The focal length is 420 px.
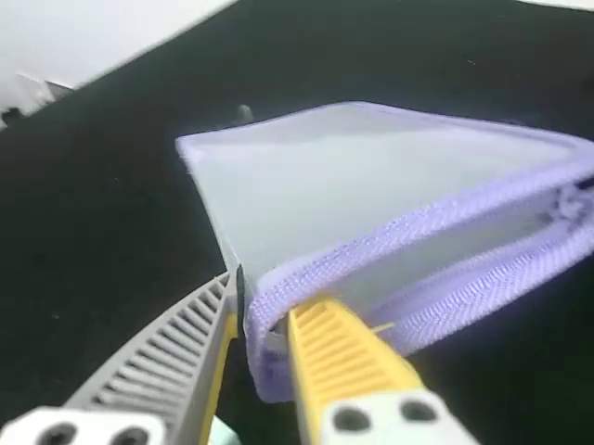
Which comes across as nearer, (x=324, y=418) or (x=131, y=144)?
(x=324, y=418)

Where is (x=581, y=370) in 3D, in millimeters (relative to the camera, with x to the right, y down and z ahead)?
(128, 67, 183)

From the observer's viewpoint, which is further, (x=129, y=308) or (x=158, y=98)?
(x=158, y=98)

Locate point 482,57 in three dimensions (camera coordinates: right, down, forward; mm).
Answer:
(189, -154, 410)

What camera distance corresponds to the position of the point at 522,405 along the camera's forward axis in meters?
0.175

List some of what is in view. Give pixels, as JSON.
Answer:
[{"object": "pouch", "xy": [372, 184]}]

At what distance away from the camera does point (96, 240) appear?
11.07 inches

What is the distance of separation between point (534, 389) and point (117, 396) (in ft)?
0.567

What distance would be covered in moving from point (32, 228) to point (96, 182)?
2.20 inches

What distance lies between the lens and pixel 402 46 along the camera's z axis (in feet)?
1.471

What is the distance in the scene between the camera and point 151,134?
36.1 centimetres

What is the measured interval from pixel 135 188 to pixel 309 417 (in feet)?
0.888

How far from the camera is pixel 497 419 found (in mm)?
172

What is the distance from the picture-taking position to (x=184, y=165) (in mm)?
331

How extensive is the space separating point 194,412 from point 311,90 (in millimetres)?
353

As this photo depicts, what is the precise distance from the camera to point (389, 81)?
39.6 cm

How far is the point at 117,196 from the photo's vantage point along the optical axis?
31.3cm

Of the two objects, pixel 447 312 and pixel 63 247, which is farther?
pixel 63 247
